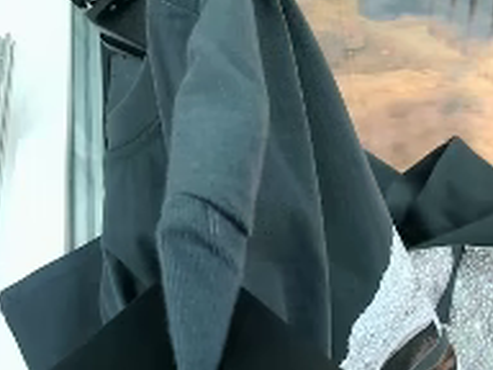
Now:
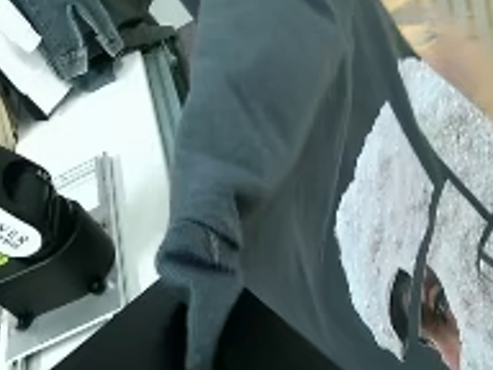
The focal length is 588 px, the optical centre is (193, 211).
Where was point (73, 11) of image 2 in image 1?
out of view
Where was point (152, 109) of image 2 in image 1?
[68, 1]
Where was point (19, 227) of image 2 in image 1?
out of view
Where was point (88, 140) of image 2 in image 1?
out of view
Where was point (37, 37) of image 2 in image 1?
out of view
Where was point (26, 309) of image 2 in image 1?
out of view
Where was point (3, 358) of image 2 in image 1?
out of view
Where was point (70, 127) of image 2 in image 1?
out of view
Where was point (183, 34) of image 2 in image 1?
out of view
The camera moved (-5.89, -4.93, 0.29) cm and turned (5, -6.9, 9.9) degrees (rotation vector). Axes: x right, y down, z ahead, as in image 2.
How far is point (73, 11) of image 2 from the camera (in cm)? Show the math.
Match in image 1: out of view, so can't triangulate
Depth ≈ 96.5 cm
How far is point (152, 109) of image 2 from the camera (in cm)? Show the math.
Match in image 1: (68, 1)
Lens distortion: small
Corrected for the turn = (68, 1) rotated by (-5, 6.9, -9.9) degrees = (114, 78)
Disparity in x = 114 - 152 = -38 px
Pixels from centre = 114 - 193 = -79 px
Depth = (focal length · move right - pixels from centre · move ahead) / disparity = (588 · (-5.89) - (-79) · 0.29) / (-38) = (-3463.32 - (-22.91)) / (-38) = -3440.41 / (-38) = 90.5 cm
